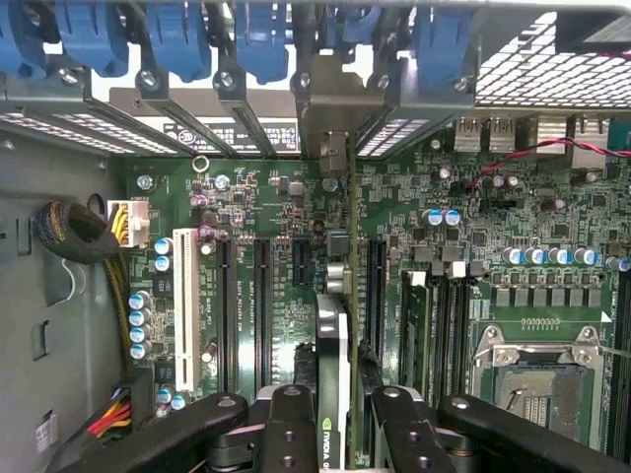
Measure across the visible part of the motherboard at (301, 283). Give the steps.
Real size ≈ 27.3 cm
Edge pixels: (130, 272), (617, 304)
Size in pixels = √((617 - 130)² + (304 - 272)²) = 488 px
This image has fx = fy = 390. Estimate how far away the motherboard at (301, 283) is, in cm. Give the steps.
Depth = focal length × real size / size in pixels = 390 × 27.3 / 488 = 21.8 cm
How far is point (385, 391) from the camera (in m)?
0.108
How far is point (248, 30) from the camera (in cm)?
8.6
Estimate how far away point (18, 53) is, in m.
0.088
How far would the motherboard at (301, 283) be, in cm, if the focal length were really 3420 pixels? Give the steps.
Depth = focal length × real size / size in pixels = 3420 × 27.3 / 488 = 191.3 cm
